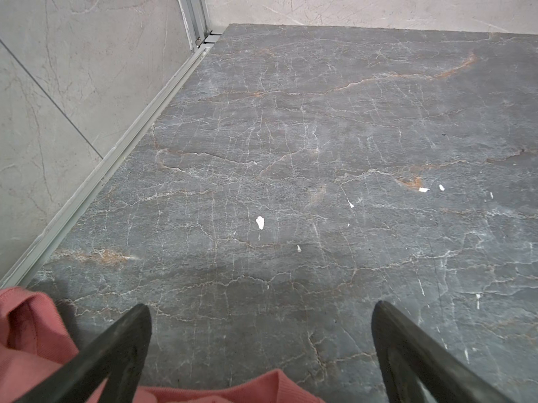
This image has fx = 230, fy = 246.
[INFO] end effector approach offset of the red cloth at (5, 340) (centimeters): 2.3
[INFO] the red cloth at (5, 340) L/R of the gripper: left
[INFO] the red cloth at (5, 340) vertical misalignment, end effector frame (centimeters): 4.6 down
